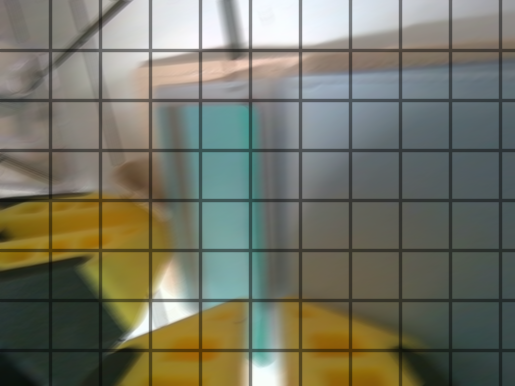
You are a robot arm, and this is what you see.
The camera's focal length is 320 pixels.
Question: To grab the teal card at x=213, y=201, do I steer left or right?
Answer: Looks like left.

